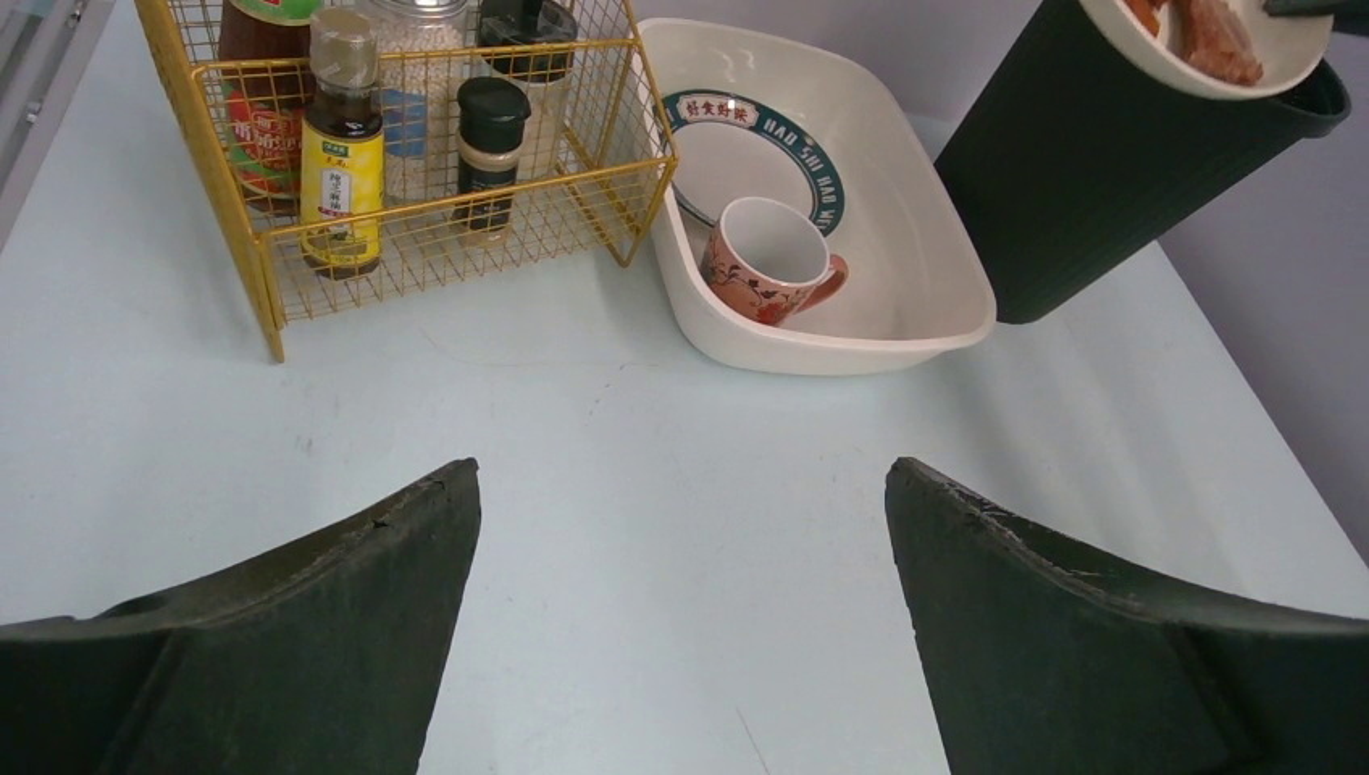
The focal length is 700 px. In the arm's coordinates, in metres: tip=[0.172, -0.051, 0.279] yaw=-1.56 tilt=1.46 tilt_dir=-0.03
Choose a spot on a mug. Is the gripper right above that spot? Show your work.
Mug: pixel (791, 273)
Going straight down, the gripper lands at: (523, 694)
Offset right in the image: about 0.144 m
Offset up in the image: about 0.271 m
Image right, in the arm's axes = (cos(yaw), sin(yaw)) = (cos(-1.56), sin(-1.56)) = (0.011, -1.000)
Image up, in the arm's axes = (-sin(yaw), cos(yaw)) = (1.000, 0.011)
Move = offset right * image right + offset up * image up = 0.144 * (0.011, -1.000) + 0.271 * (1.000, 0.011) = (0.273, -0.141) m
New position = tip + move = (0.172, -0.051) + (0.273, -0.141) = (0.445, -0.192) m
Distance to move = sqrt(0.273^2 + (-0.141)^2) = 0.307 m
Lined up (within 0.02 m)? 0.307 >= 0.02, so no
